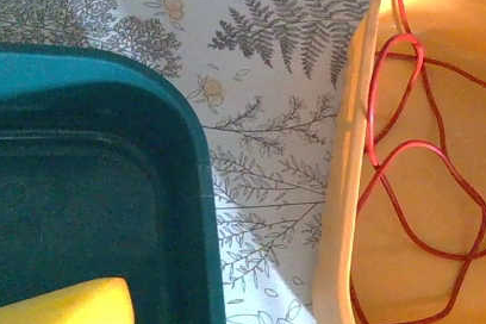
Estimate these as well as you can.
(1) What is the separation between the fingertips and the orange bin at x=330, y=247? No need to be exact.
Solution: Roughly 12cm.
(2) Is the teal bin at x=201, y=235 leftward or rightward of the gripper?
Solution: Easy: left.
(3) How far does the arm still need to advance before the fingertips are even with the teal bin at x=201, y=235? No need to be exact.
Solution: About 7cm.
